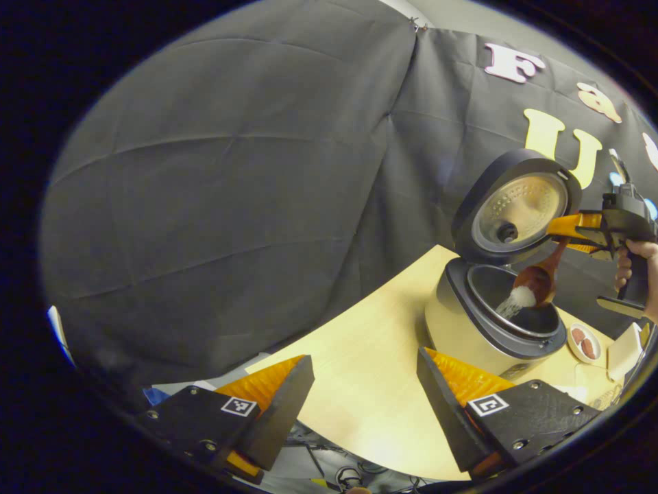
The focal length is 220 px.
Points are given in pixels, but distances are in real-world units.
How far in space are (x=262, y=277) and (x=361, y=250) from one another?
501 millimetres

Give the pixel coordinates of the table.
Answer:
(364, 384)

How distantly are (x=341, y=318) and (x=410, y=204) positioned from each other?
634 millimetres

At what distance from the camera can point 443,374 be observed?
88mm

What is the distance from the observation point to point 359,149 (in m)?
0.739

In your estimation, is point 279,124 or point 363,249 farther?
point 363,249

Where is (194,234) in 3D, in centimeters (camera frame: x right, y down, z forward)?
(-38.8, -4.3, 54.1)

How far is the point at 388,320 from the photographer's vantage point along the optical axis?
0.425 metres

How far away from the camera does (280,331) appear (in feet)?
2.980

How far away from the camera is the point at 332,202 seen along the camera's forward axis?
0.784 metres

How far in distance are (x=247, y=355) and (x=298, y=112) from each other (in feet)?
3.553

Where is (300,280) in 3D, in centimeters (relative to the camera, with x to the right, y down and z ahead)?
(-11.5, 14.8, 85.7)

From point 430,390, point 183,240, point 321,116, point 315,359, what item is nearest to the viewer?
point 430,390

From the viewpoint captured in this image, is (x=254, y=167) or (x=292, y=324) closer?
(x=254, y=167)

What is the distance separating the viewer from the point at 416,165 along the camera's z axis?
0.786 m

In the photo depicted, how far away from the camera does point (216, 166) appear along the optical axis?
1.637ft

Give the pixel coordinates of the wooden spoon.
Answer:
(539, 274)

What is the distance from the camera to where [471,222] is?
0.977 feet

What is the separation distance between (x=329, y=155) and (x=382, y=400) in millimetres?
761
